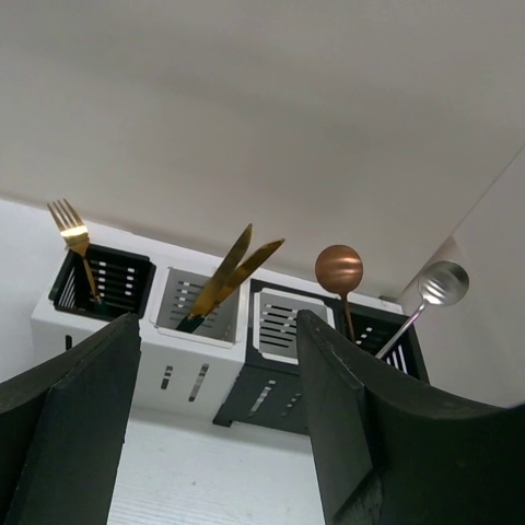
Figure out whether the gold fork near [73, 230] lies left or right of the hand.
left
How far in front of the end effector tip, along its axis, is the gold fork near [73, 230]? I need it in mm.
209 millimetres
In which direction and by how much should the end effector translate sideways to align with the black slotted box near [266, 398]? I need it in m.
0.038 metres to the right
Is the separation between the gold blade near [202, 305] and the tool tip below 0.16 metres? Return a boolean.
false
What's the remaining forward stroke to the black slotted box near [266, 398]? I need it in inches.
3.5 inches
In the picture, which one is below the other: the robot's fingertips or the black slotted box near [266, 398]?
the black slotted box near [266, 398]
